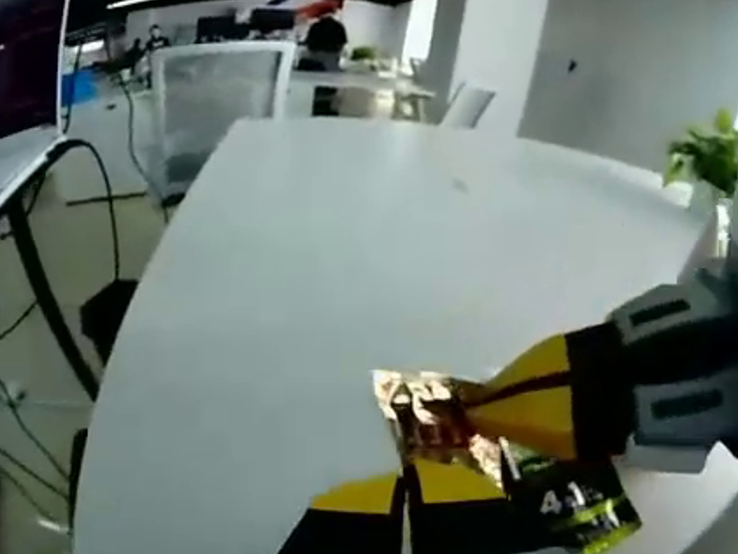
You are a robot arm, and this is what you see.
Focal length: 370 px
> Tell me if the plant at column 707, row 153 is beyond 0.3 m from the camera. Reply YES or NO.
YES
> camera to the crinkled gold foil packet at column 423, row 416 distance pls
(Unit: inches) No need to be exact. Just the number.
5
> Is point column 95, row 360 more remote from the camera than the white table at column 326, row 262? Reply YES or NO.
YES
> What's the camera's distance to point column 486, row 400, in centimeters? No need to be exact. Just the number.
14
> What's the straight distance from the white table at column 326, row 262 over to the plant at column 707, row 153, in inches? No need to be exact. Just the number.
45
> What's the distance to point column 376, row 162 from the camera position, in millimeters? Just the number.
681
